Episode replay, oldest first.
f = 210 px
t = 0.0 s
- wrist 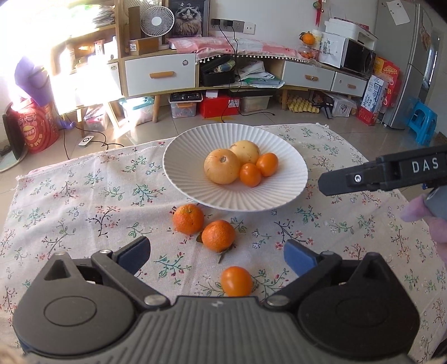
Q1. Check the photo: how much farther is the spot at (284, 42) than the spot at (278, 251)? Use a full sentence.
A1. The extra depth of the spot at (284, 42) over the spot at (278, 251) is 92.3 cm.

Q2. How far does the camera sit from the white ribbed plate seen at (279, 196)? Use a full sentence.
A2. The white ribbed plate seen at (279, 196) sits 25.7 cm from the camera.

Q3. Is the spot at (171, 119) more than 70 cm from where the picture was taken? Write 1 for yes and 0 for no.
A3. 1

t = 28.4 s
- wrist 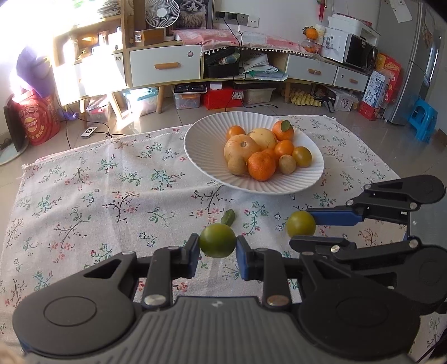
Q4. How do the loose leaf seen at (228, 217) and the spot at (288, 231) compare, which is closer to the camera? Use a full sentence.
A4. Of the loose leaf seen at (228, 217) and the spot at (288, 231), the camera is closer to the spot at (288, 231).

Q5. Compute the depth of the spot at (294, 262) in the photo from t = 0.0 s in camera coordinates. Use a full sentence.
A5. The spot at (294, 262) in the photo from t = 0.0 s is at a depth of 11.5 cm.

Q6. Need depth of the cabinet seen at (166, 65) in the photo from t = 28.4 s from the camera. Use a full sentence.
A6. The cabinet seen at (166, 65) in the photo from t = 28.4 s is at a depth of 87.5 cm.

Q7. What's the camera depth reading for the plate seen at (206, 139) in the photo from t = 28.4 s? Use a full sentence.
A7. The scene depth at the plate seen at (206, 139) in the photo from t = 28.4 s is 31.7 cm.

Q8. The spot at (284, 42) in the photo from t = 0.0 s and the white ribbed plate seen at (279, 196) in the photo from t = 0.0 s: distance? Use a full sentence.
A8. The Euclidean distance from the spot at (284, 42) in the photo from t = 0.0 s to the white ribbed plate seen at (279, 196) in the photo from t = 0.0 s measures 146.0 cm.

